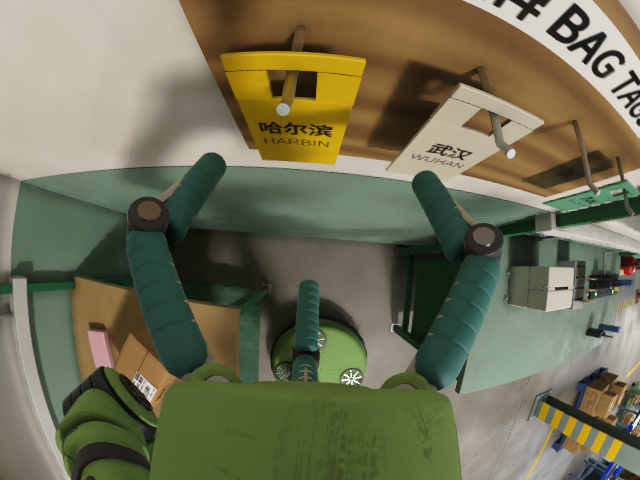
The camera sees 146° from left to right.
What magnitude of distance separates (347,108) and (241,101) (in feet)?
0.21

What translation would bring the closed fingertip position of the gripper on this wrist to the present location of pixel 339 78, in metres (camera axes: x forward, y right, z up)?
(-0.021, 0.012, 0.070)

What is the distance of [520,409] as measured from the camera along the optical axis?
4.970 ft

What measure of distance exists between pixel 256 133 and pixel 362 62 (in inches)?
4.09

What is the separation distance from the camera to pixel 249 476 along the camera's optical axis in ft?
0.08

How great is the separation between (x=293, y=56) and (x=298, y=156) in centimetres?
12.2

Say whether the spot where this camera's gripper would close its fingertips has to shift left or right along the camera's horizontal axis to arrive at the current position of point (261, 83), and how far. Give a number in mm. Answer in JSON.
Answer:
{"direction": "left", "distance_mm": 29}

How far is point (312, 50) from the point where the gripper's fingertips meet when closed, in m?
0.11

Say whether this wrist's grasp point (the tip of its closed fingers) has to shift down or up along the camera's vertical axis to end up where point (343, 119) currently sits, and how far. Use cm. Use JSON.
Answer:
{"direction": "up", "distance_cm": 6.6}

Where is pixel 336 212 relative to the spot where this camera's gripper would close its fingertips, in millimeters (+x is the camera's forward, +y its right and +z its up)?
(600, 50, 69)

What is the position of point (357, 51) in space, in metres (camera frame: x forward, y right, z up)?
(0.128, 0.024, 0.121)

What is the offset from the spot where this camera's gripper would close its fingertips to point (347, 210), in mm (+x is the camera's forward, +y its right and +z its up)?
(560, 78, 70)

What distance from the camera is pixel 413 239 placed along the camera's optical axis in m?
1.25

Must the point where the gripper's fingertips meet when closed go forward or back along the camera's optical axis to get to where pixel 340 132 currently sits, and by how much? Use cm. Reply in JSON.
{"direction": "forward", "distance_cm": 3.7}

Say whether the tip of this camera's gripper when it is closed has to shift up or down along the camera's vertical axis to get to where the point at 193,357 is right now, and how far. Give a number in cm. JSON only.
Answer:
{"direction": "down", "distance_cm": 4.0}

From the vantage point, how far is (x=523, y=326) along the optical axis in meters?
0.71

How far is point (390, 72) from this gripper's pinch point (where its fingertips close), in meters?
0.12

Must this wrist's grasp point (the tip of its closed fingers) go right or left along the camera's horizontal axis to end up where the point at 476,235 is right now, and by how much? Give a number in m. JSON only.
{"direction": "right", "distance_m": 0.052}

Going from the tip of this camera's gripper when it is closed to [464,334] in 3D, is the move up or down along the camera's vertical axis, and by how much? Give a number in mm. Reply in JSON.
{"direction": "down", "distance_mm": 36}

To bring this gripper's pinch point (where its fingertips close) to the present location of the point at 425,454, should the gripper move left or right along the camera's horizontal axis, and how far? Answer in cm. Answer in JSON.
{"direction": "right", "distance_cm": 2.0}
